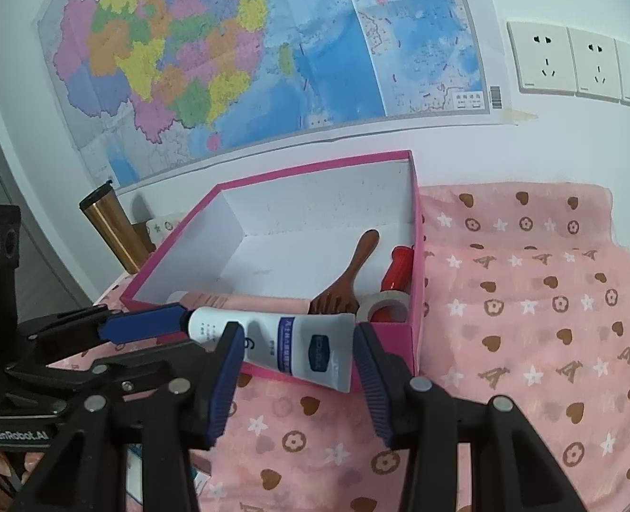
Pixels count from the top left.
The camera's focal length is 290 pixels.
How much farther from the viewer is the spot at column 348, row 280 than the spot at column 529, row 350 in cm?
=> 12
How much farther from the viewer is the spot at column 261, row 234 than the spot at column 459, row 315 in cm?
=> 22
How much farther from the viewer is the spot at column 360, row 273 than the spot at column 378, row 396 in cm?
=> 25
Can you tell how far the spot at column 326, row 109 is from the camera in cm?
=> 34
